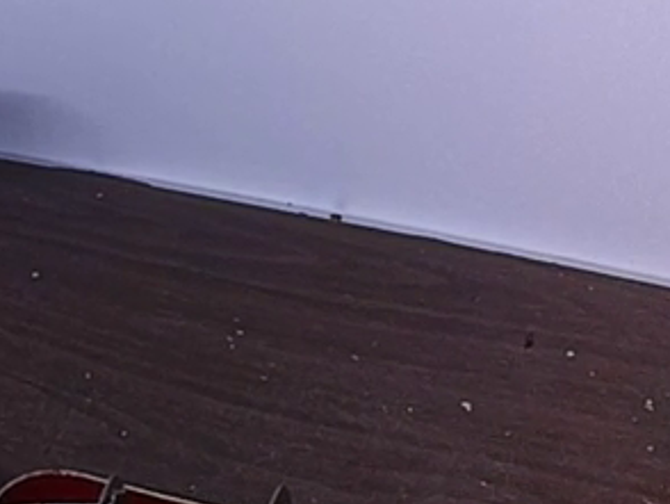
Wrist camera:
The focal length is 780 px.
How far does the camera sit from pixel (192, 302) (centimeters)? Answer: 46.7 centimeters
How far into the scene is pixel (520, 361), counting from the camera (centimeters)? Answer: 44.6 centimeters
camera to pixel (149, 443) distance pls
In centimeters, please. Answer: 36.9 centimeters
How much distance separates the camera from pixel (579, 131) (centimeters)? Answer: 52.0 centimeters
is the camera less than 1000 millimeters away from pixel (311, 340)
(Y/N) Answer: Y
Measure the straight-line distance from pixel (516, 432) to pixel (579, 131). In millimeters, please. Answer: 229 millimeters
